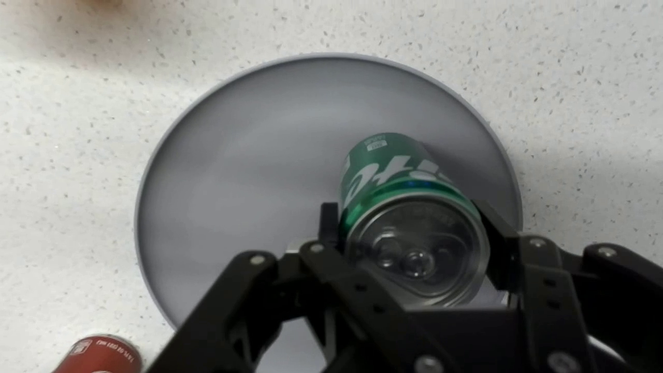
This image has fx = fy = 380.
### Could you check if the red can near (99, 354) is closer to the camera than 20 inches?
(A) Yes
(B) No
(A) Yes

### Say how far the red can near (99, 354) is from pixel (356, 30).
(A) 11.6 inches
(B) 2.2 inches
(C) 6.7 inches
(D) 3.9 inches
(A) 11.6 inches

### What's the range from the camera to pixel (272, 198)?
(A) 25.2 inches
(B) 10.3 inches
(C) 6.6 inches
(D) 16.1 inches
(B) 10.3 inches

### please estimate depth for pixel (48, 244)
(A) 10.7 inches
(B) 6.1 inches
(A) 10.7 inches

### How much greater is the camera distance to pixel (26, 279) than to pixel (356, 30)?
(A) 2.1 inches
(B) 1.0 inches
(A) 2.1 inches

